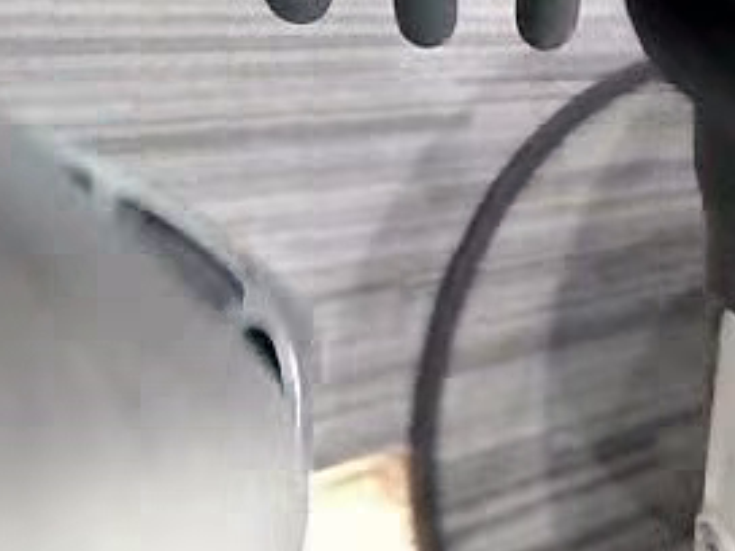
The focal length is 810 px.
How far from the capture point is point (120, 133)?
20.46 inches

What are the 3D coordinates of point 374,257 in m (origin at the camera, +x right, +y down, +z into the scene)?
(0.007, -0.013, 0.586)

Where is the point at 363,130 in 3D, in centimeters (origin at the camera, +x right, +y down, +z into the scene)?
(-0.1, -10.2, 57.3)

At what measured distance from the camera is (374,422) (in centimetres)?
59.7

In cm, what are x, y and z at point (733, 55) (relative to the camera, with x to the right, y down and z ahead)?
(2.7, -1.6, 5.6)

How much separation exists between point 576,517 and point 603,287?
190mm

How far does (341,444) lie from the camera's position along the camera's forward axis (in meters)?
0.59

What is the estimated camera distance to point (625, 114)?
644 millimetres

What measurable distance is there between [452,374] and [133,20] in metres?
0.32

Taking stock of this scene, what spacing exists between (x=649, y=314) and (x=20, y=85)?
0.49 meters

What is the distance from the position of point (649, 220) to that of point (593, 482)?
226mm

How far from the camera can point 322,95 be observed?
0.56 metres

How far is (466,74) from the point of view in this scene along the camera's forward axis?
596mm

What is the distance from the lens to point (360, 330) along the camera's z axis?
58.7 centimetres

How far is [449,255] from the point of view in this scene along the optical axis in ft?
1.98

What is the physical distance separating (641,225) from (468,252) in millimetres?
165

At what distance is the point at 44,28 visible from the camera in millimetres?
500

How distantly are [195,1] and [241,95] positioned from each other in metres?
0.06
